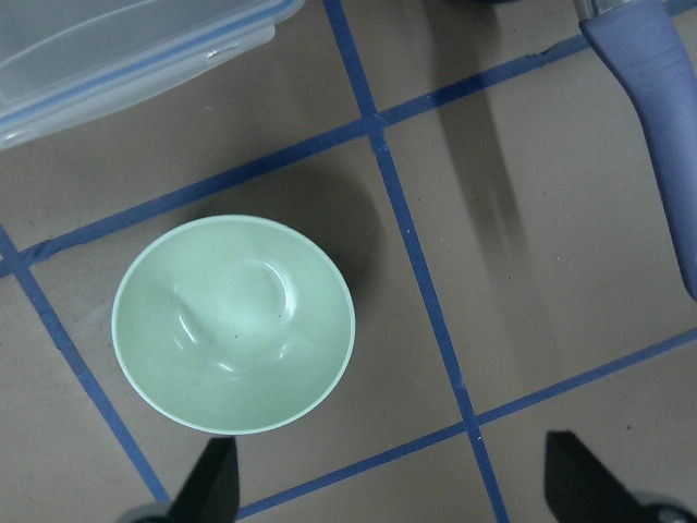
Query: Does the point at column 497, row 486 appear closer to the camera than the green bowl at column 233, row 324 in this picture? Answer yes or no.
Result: No
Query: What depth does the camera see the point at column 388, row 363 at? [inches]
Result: Approx. 14.5 inches
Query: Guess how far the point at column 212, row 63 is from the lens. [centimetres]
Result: Approx. 23.6 centimetres
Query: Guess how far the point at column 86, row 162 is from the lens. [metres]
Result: Approx. 0.303 metres
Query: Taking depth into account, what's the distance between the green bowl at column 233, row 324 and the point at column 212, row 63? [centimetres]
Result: Approx. 16.9 centimetres
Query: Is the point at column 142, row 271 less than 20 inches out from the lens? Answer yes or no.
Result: Yes
